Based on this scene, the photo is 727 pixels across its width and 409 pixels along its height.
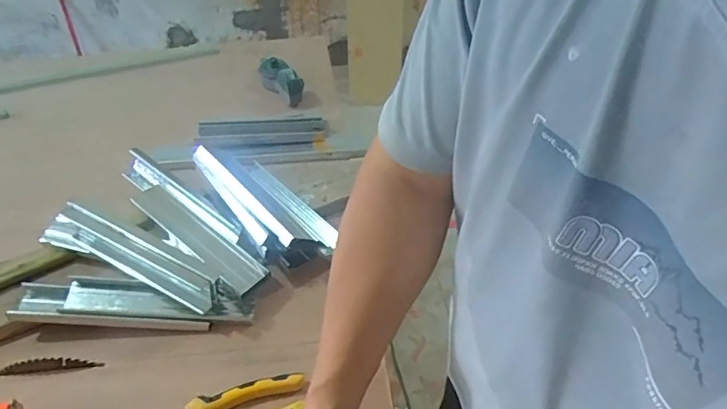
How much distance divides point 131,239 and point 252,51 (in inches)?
28.96

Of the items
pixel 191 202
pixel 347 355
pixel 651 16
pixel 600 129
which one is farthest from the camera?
pixel 191 202

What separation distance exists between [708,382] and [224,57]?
115.5 centimetres

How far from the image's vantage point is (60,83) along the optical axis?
1.025m

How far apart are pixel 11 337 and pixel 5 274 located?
0.083 m

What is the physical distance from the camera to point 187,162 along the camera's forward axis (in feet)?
2.755

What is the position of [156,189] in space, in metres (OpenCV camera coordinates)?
(-0.308, -0.022, 0.703)

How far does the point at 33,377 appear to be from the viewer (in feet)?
1.855

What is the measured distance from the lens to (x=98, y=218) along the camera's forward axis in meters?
0.609

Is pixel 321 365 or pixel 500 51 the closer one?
pixel 500 51

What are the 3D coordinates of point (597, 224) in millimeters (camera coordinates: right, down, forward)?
(111, 9, 235)

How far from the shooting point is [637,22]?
191 mm

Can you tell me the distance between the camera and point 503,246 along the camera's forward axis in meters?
0.302

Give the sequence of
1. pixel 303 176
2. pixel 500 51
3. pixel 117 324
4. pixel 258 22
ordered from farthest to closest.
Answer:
pixel 258 22 → pixel 303 176 → pixel 117 324 → pixel 500 51

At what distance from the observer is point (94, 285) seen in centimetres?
61.5

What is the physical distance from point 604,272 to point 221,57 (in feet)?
3.683

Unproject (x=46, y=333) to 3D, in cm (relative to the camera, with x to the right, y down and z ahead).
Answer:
(-40.0, 16.2, 59.2)

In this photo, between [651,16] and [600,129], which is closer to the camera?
[651,16]

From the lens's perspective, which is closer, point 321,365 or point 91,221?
point 321,365

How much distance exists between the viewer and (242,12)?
229.7 cm

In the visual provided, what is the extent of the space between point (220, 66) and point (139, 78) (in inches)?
7.54

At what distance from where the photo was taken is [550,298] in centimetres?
26.6

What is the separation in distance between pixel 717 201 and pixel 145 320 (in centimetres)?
59.9
